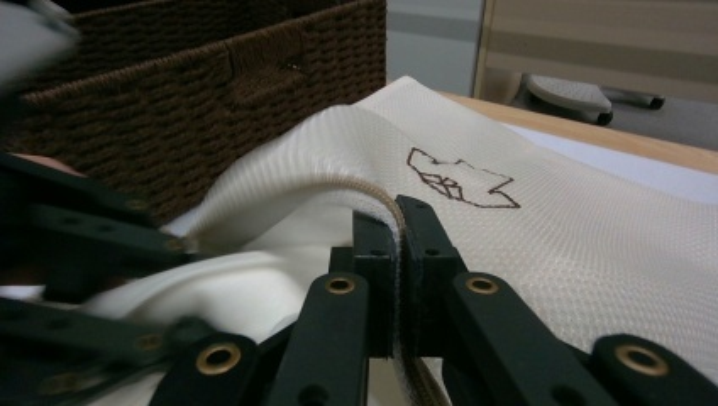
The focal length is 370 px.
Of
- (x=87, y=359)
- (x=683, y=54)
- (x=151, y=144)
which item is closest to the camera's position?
(x=87, y=359)

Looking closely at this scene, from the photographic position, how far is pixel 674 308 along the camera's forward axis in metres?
0.192

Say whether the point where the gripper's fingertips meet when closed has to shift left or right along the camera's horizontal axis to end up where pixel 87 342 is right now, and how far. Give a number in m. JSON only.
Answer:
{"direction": "left", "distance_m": 0.085}

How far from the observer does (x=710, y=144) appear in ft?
4.549

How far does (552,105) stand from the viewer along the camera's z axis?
1.709 m

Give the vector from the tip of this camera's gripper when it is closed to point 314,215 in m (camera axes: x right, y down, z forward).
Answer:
(-0.025, -0.002, 0.019)

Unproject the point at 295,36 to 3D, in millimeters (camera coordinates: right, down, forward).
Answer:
(-57, -152, 334)

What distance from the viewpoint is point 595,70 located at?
120.3 cm

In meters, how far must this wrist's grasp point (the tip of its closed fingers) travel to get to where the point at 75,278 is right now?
0.108

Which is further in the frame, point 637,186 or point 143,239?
point 637,186

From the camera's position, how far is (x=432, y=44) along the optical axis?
145.2cm

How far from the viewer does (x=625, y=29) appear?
3.614 feet

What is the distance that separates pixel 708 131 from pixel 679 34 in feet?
2.203

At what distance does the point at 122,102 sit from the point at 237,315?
0.214 m

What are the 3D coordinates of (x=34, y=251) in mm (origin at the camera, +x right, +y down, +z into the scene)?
(-103, 15, 116)

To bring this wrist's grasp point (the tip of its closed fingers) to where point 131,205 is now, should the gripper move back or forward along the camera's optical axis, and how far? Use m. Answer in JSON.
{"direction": "forward", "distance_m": 0.029}

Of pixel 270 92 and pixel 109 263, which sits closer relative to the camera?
pixel 109 263

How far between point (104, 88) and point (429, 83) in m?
1.447

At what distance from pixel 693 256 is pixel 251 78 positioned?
350 mm

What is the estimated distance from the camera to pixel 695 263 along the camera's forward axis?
9.03 inches

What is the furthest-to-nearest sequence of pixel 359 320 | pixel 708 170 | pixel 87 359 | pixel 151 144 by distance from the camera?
pixel 708 170 > pixel 151 144 > pixel 87 359 > pixel 359 320

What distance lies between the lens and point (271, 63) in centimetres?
32.4

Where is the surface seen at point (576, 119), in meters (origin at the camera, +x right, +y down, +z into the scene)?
(0.982, -0.376, 1.647)

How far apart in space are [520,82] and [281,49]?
1771mm

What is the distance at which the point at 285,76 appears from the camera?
348mm

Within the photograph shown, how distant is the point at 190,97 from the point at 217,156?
0.054 metres

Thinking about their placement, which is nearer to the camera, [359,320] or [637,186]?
[359,320]
